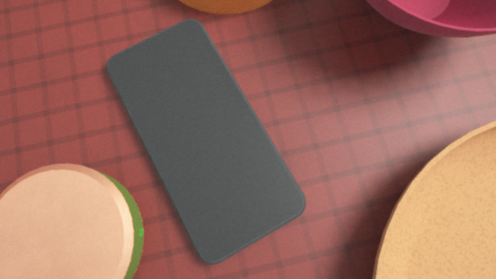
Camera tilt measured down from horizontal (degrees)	78°
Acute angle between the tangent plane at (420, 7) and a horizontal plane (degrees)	0°
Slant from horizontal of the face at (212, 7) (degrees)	90°
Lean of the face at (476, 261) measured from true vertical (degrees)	90°
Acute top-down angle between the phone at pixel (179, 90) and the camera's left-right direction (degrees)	60°
